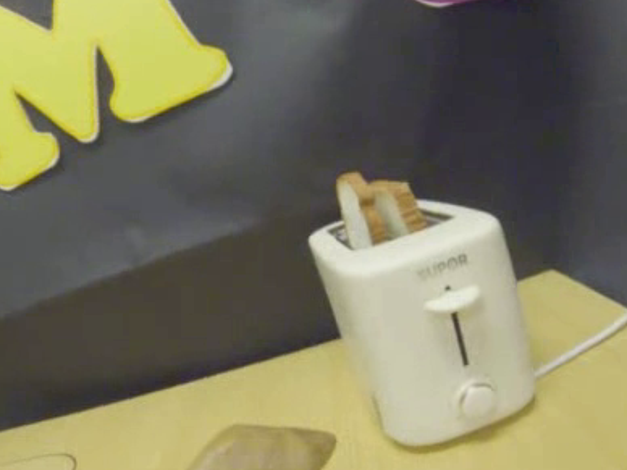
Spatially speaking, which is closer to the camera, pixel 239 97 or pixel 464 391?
pixel 464 391

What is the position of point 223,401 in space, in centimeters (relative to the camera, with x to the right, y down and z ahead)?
(-9.3, 20.1, 53.9)

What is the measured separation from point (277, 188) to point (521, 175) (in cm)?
27.4

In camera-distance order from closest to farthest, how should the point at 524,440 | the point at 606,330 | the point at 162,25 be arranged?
1. the point at 524,440
2. the point at 606,330
3. the point at 162,25

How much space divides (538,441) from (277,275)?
360 mm

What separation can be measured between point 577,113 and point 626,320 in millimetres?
251

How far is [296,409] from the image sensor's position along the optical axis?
475mm

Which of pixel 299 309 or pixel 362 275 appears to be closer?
pixel 362 275

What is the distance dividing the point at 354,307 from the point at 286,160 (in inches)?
10.07

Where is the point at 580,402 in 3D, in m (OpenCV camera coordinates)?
(0.212, 0.123, 0.353)

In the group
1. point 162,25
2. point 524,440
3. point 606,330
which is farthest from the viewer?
point 162,25

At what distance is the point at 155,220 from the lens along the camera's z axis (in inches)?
23.06

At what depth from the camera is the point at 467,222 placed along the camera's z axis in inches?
14.26

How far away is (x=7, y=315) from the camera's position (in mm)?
606

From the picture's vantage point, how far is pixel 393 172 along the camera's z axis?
1.880 ft

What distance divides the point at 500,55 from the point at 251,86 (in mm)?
271

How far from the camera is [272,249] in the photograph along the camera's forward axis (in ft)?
1.95

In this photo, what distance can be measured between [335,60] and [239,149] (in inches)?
5.94

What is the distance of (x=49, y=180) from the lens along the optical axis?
1.901ft

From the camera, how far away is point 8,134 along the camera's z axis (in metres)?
0.57

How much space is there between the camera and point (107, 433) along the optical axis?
0.53 metres

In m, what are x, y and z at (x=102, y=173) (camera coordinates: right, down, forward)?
(-0.233, -0.089, 0.577)
